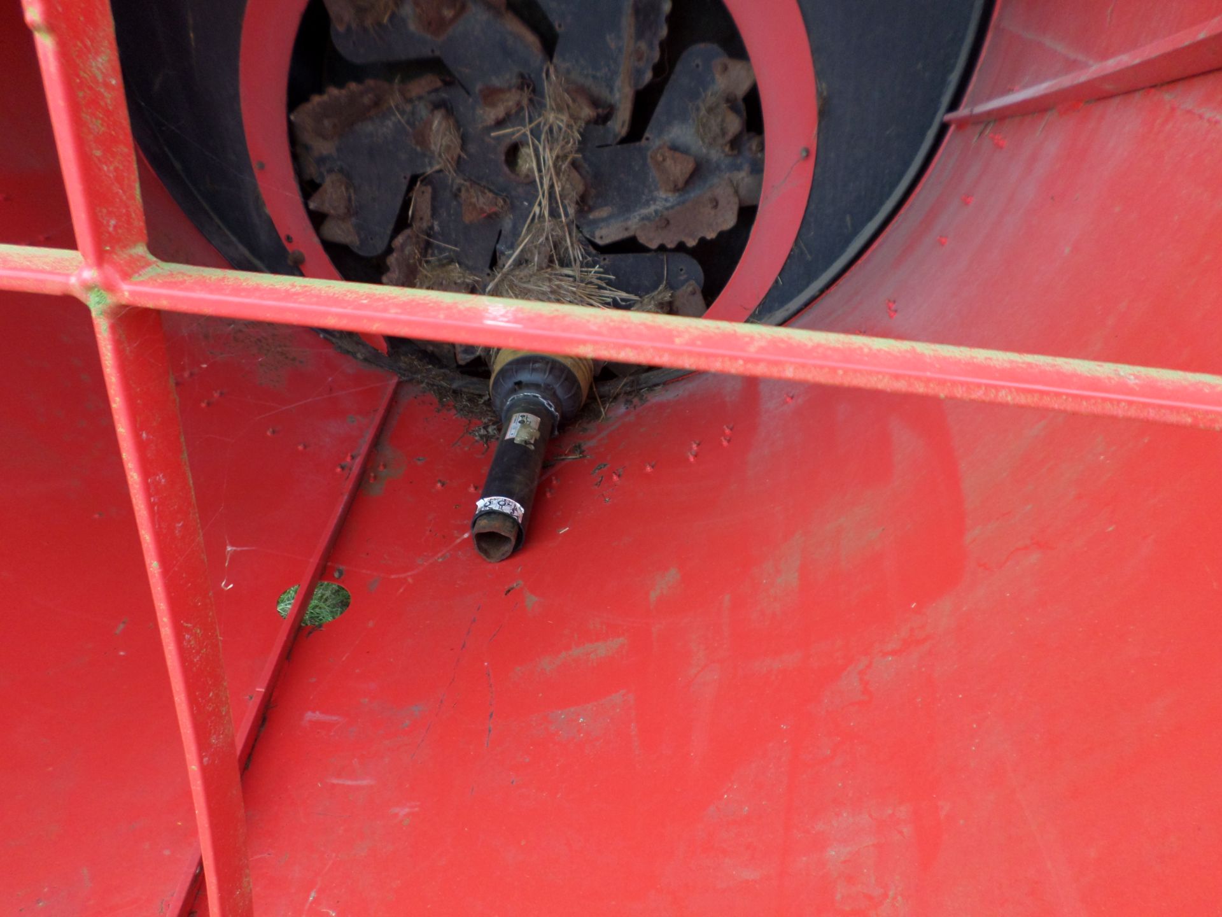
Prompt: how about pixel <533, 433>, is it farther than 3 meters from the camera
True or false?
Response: false

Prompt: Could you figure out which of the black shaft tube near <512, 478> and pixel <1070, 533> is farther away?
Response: the black shaft tube near <512, 478>

